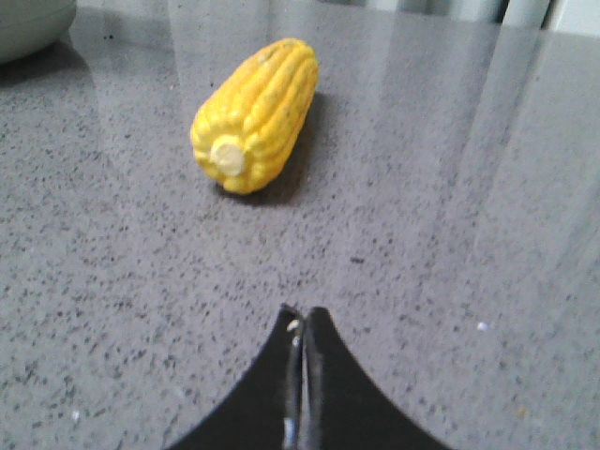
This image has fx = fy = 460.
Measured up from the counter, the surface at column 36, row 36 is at 25 mm.
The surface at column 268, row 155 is 30 mm above the counter.
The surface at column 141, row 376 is 0 mm above the counter.
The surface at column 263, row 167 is 24 mm above the counter.
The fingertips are 43 mm off the counter.
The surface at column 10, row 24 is 38 mm above the counter.
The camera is 138 mm above the counter.
